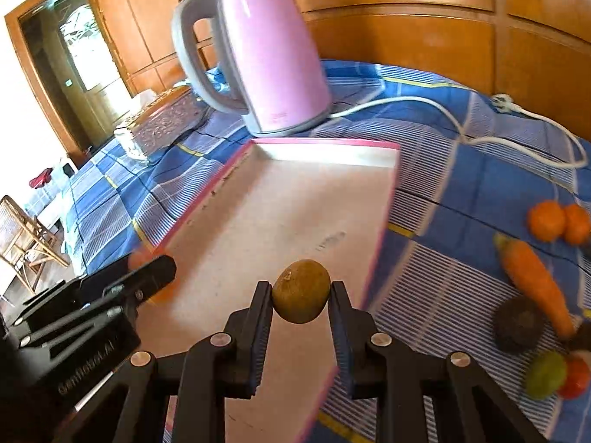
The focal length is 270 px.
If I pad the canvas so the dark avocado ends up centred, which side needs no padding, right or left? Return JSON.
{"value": "left"}
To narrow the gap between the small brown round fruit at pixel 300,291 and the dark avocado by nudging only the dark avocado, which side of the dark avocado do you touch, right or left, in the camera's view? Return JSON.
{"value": "right"}
